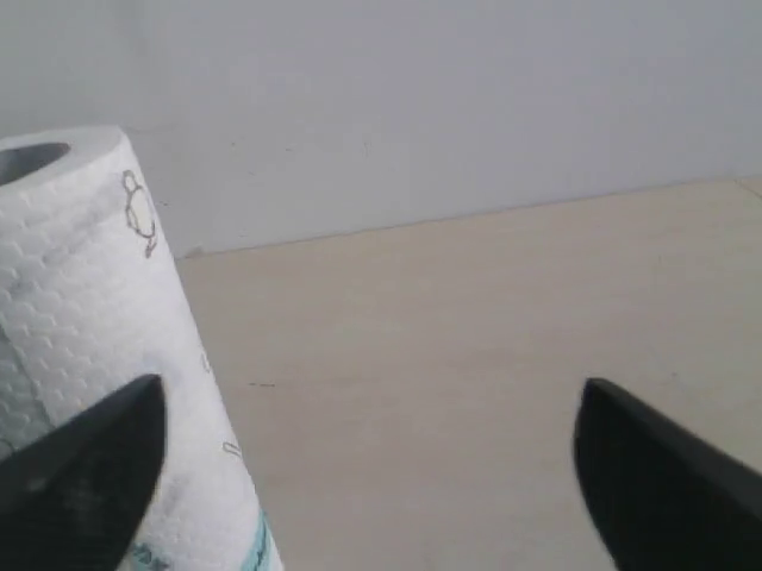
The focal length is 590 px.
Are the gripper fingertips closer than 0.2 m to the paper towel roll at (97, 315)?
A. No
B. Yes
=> B
